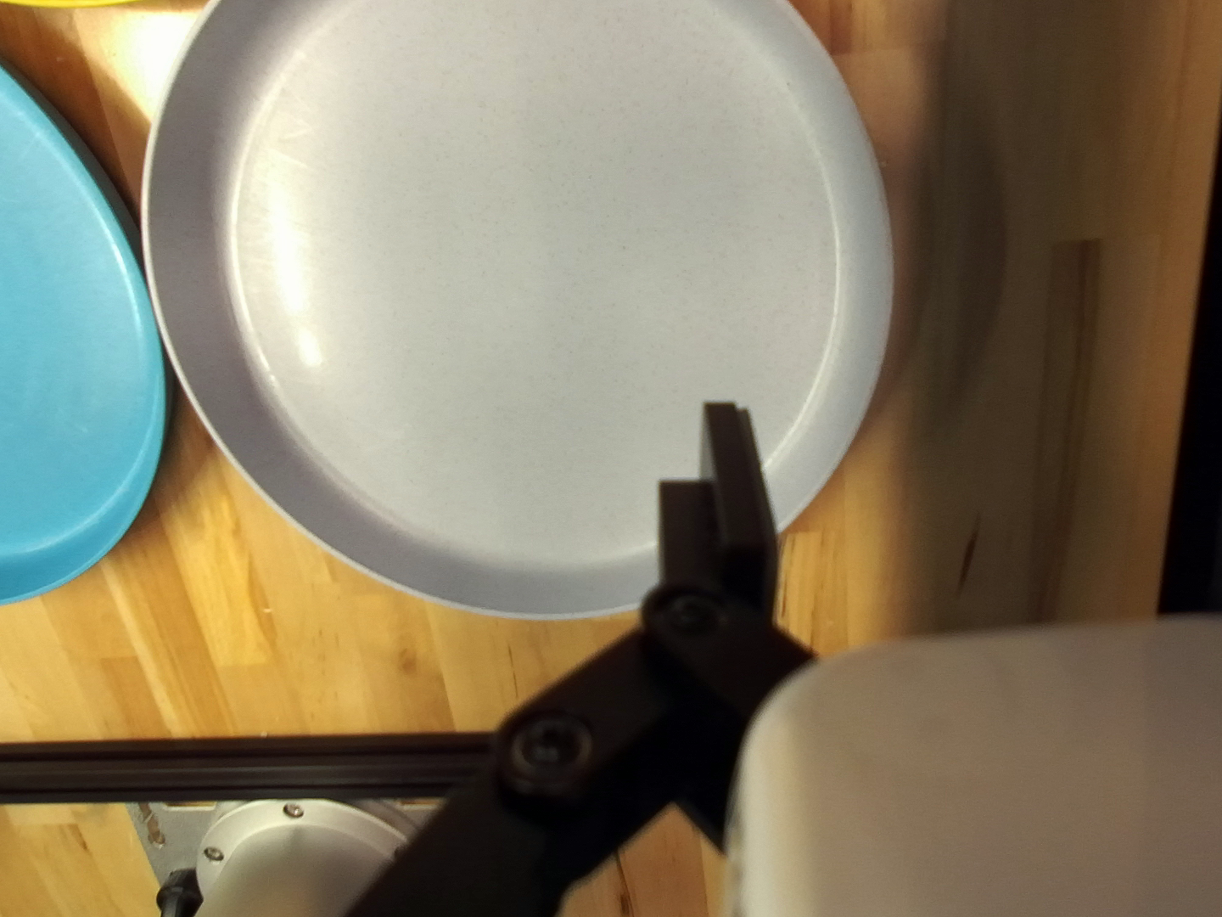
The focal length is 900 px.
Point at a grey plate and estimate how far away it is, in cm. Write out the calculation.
Position in the image: (524, 289)
Edges: (158, 309), (890, 309)
Span in the image = 890 − 158 = 732 px
Real span ≈ 25.0 cm
Distance from the camera = focal length × real span / span in the image = 900 × 25.0 / 732 = 30.7 cm
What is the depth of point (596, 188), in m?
0.305
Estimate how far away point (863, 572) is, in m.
0.359
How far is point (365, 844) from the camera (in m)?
0.418
